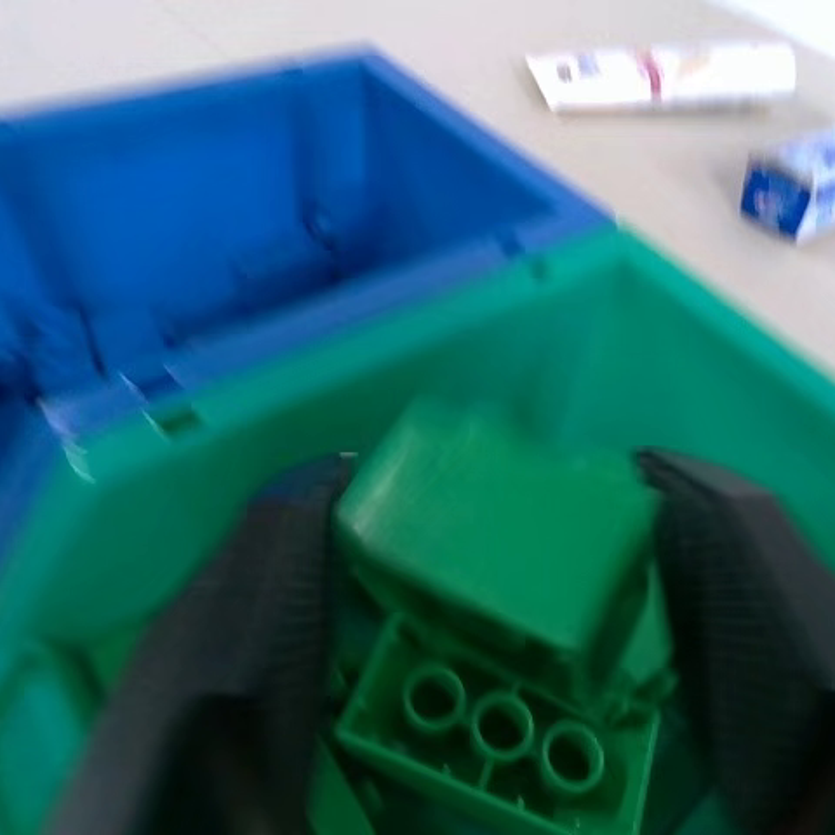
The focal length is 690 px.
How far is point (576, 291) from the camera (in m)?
0.174
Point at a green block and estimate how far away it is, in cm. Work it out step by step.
Position in the image: (460, 731)
Endpoints: (356, 691), (645, 797)
Span in the image = √((645 − 356)² + (797 − 691)²) = 308 px
True span ≈ 5.9 cm
Depth = focal length × true span ÷ span in the image = 690 × 5.9 ÷ 308 = 13.2 cm
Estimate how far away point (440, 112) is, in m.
0.212
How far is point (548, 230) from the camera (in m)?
0.178
